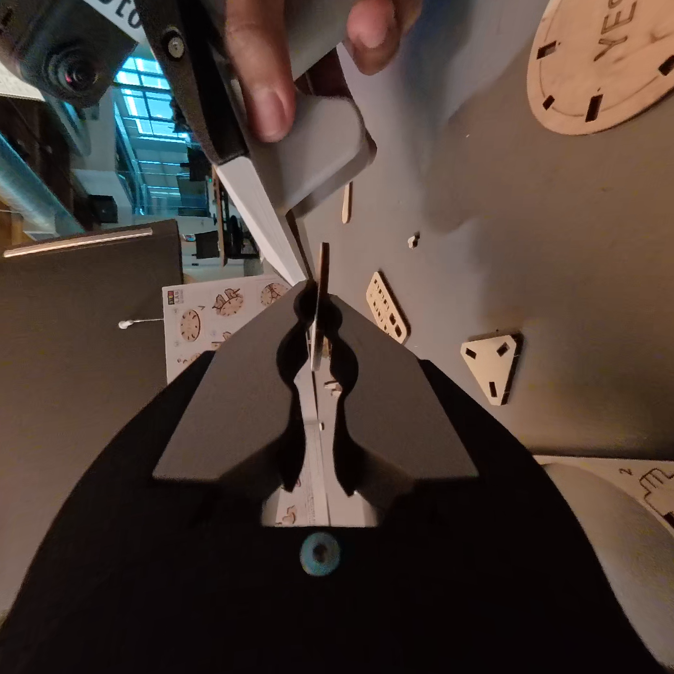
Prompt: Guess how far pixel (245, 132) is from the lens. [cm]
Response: 12.6 cm.

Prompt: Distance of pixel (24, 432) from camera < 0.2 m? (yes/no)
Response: No.

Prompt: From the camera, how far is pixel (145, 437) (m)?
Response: 0.072 m.

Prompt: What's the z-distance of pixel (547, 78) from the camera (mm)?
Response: 104 mm.

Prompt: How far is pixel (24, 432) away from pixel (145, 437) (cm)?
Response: 50.8 cm.

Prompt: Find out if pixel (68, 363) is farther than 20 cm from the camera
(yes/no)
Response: Yes.

